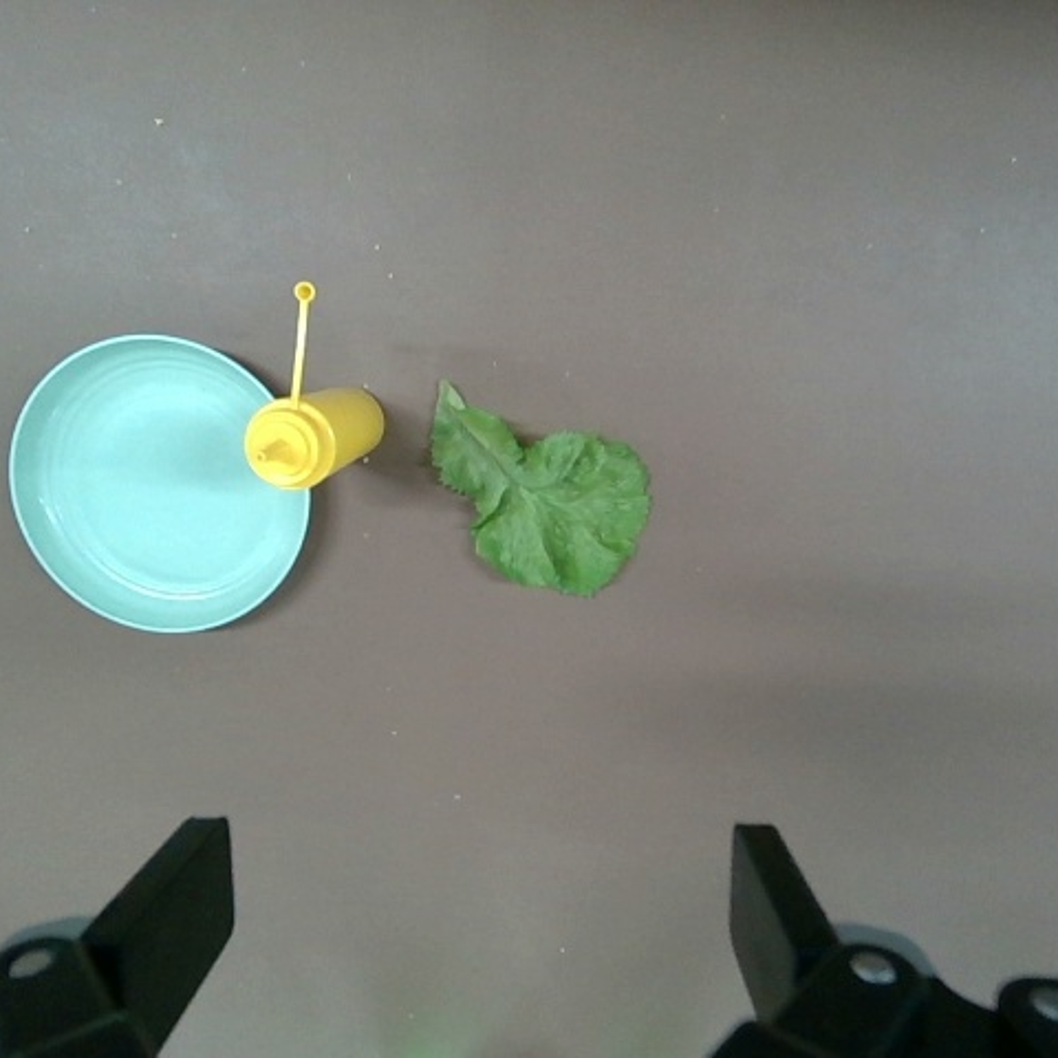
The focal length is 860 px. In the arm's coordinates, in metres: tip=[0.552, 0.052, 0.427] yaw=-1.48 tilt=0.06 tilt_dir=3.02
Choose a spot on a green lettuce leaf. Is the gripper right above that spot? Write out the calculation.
Green lettuce leaf: pixel (563, 501)
Where the gripper would land: (530, 514)
Error right in the picture ≈ 0.022 m
Error up in the picture ≈ 0.009 m
Picture right, in the arm's axes = (cos(yaw), sin(yaw)) = (cos(-1.48), sin(-1.48)) = (0.091, -0.996)
Picture up, in the arm's axes = (-sin(yaw), cos(yaw)) = (0.996, 0.091)
Move = error right · picture right + error up · picture up = 0.022 · (0.091, -0.996) + 0.009 · (0.996, 0.091) = (0.011, -0.021) m
Target = tip + move = (0.552, 0.052) + (0.011, -0.021) = (0.563, 0.031) m
Length of the move = √(0.011² + (-0.021)²) = 0.024 m
Lined up (within 0.02 m)? 0.024 ≥ 0.02, so no
